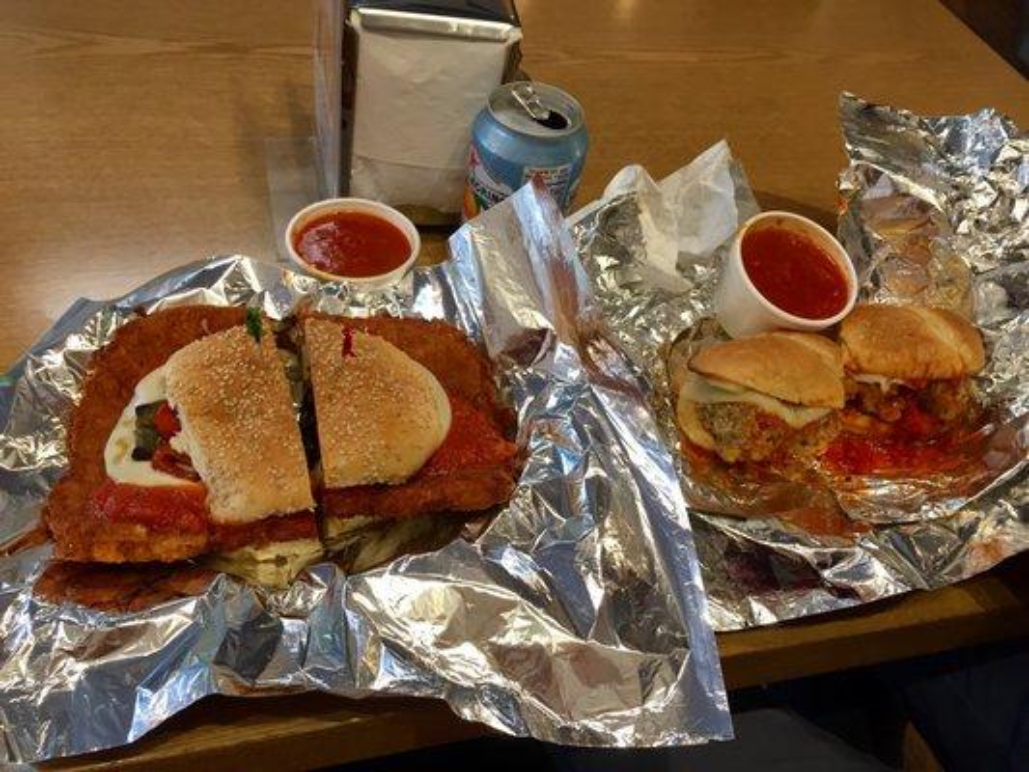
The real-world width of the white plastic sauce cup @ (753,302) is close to 2.5 inches.
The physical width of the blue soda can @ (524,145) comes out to 2.6 inches.
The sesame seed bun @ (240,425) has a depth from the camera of 25.1 inches.
